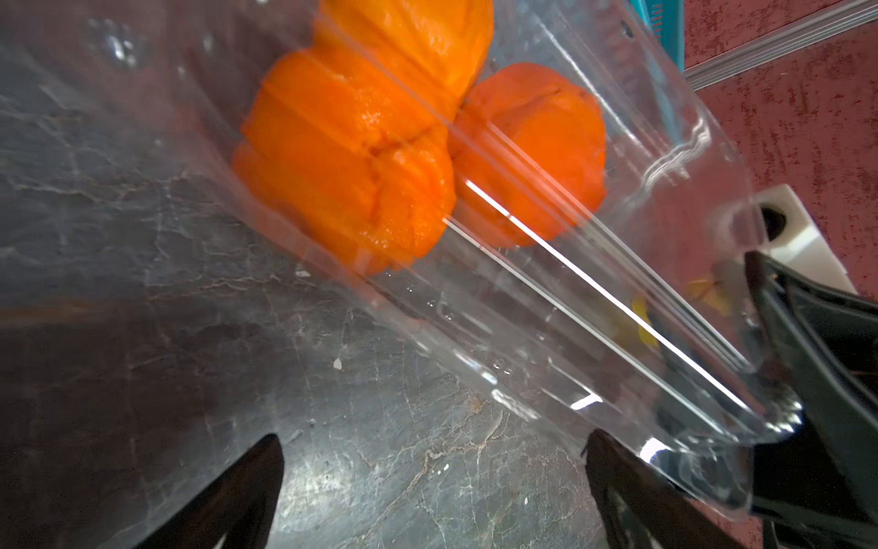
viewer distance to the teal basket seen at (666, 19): 0.298 metres.
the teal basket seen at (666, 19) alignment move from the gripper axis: Right 0.224 metres, up 0.158 metres.
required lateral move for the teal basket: Right.
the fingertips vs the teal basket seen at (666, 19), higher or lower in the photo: Lower.
